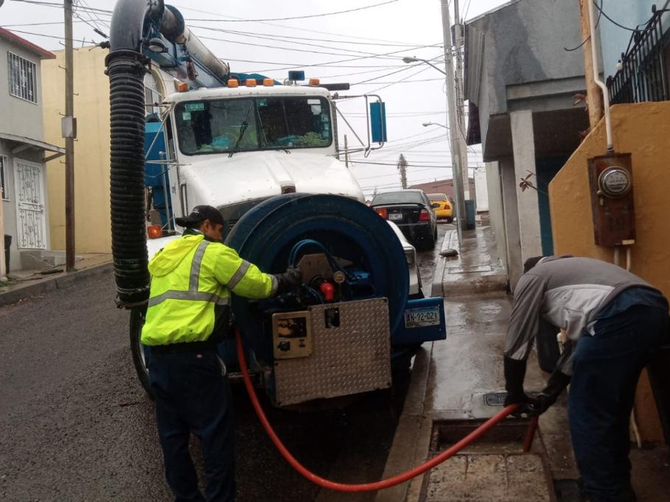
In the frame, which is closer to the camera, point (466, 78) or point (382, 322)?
point (382, 322)

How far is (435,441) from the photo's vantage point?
14.6 feet

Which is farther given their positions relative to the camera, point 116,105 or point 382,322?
point 116,105

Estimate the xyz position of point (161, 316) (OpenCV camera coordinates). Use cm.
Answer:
(-96, 36, 360)

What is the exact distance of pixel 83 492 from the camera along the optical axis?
4.16 m

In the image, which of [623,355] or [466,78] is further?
[466,78]

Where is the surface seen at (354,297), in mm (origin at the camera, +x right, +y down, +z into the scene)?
(134, 316, 4418)

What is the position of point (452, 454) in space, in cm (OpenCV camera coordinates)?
(63, 109, 351)

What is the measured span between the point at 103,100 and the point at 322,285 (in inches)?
781

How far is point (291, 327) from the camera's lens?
3.97 m

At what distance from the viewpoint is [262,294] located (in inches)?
148

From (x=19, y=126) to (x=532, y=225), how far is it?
14585mm

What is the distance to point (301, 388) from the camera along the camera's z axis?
13.3 feet

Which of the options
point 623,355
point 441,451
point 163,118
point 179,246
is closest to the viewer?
point 623,355

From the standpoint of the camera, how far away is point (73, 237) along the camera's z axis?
15.6m

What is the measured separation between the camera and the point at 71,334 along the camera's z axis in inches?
343

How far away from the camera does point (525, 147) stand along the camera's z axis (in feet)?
24.9

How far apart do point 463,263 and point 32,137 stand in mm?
12597

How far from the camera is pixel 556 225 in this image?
14.1 feet

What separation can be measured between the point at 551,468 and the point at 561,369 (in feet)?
2.50

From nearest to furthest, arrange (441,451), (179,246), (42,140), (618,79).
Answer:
(179,246)
(441,451)
(618,79)
(42,140)

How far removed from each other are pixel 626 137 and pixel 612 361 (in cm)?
151

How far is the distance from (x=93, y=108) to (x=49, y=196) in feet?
10.6
